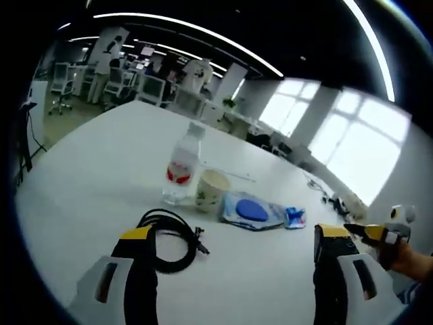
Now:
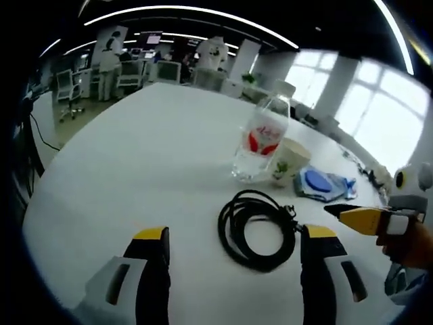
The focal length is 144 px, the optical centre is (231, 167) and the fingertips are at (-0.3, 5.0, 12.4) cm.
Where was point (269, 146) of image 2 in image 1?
[181, 177]
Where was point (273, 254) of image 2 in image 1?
[175, 261]
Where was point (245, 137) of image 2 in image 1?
[166, 168]
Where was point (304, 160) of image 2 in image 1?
[218, 191]
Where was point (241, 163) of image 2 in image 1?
[165, 188]
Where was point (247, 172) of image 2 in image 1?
[170, 196]
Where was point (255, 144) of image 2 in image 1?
[171, 174]
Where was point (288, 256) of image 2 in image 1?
[188, 264]
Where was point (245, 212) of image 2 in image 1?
[157, 226]
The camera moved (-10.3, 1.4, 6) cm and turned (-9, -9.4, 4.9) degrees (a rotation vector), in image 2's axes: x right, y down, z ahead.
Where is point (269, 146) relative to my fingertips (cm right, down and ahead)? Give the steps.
In image 1: (181, 177)
Lens distortion: small
With the camera's turn undone = (181, 177) rotated by (9, 9.4, -4.9) degrees = (206, 157)
Parallax in x = 206 − 269 = -63 px
Pixels from centre = 206 − 231 = -25 px
Depth = (focal length × move right − pixels from centre × move ahead) / parallax = (144 × (-10.3) − (-25) × 6) / (-63) = (-1483.2 − (-150)) / (-63) = -1333.2 / (-63) = 21.2 cm
Right of the camera ≈ 5.8 cm
Down from the camera ≈ -3.1 cm
From the fingertips = (right, down, depth) − fingertips = (5.8, -3.1, 21.2) − (-0.3, 5.0, 12.4) = (6.1, -8.1, 8.8) cm
Would closing now pinch that exact spot? no
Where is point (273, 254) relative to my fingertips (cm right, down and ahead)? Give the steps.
In image 1: (175, 261)
Lens distortion: too large to triangulate
Depth by eye ≈ 14.8 cm
Right of the camera ≈ 5.2 cm
Down from the camera ≈ 10.7 cm
From the fingertips = (right, down, depth) − fingertips = (5.2, 10.7, 14.8) − (-0.3, 5.0, 12.4) = (5.5, 5.7, 2.4) cm
Would closing now pinch that exact spot? no
